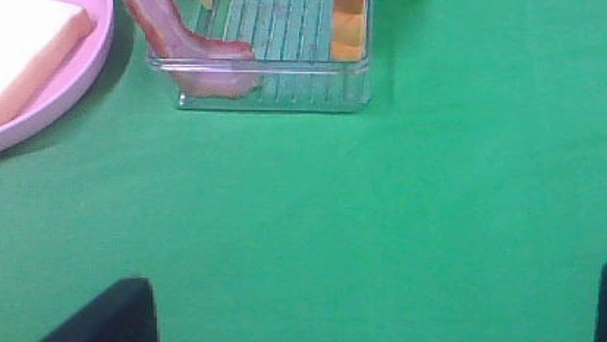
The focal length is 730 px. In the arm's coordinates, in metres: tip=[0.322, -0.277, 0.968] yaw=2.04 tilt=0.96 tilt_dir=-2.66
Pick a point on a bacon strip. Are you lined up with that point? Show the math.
Bacon strip: at (151, 6)
Spot straight below the gripper: below the picture
Error right in the picture ≈ -0.126 m
Error up in the picture ≈ 0.265 m
Picture right, in the arm's axes = (cos(yaw), sin(yaw)) = (cos(2.04), sin(2.04)) = (-0.452, 0.892)
Picture up, in the arm's axes = (-sin(yaw), cos(yaw)) = (-0.892, -0.452)
Move = error right × picture right + error up × picture up = -0.126 × (-0.452, 0.892) + 0.265 × (-0.892, -0.452) = (-0.179, -0.232) m
New position = tip + move = (0.322, -0.277) + (-0.179, -0.232) = (0.143, -0.509) m
Distance to move = √((-0.179)² + (-0.232)²) = 0.293 m
Lined up (within 0.02 m)? 0.293 ≥ 0.02, so no
